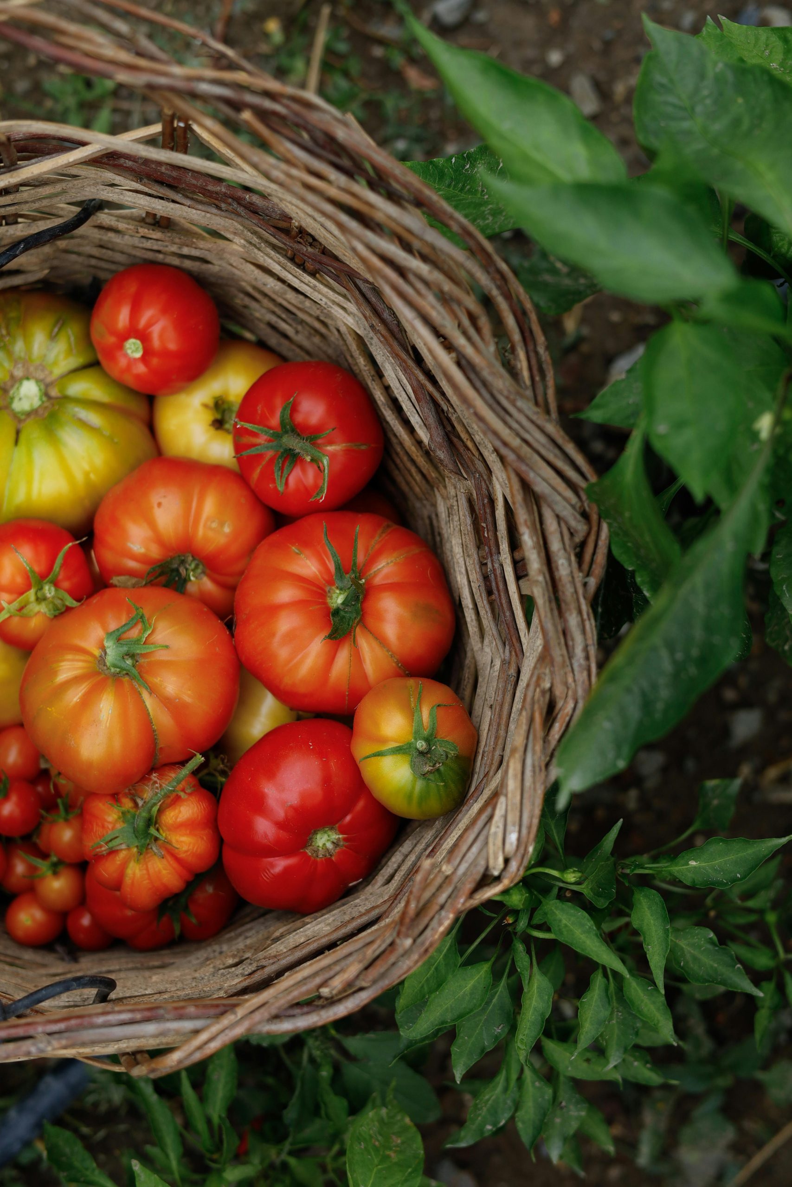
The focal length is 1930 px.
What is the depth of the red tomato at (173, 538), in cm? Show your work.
Edge pixels: (100, 505), (252, 553)
Actual span ≈ 6.4 cm
Span in the image = √((252 − 100)² + (553 − 505)²) = 159 px
Distance from the camera = focal length × actual span ÷ span in the image = 1930 × 6.4 ÷ 159 = 77.7 cm
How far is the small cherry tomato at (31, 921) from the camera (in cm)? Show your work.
Edge pixels: (9, 905), (55, 938)
Actual span ≈ 2.4 cm
Span in the image = √((55 − 9)² + (938 − 905)²) = 57 px
Distance from the camera = focal length × actual span ÷ span in the image = 1930 × 2.4 ÷ 57 = 81.3 cm
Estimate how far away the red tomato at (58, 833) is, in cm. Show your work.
Edge pixels: (66, 796), (66, 862)
Actual span ≈ 2.7 cm
Span in the image = 862 − 796 = 66 px
Distance from the camera = focal length × actual span ÷ span in the image = 1930 × 2.7 ÷ 66 = 79.0 cm
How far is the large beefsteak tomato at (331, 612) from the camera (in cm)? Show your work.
Edge pixels: (234, 612), (454, 613)
Actual span ≈ 8.6 cm
Span in the image = √((454 − 234)² + (613 − 612)²) = 220 px
Distance from the camera = focal length × actual span ÷ span in the image = 1930 × 8.6 ÷ 220 = 75.4 cm
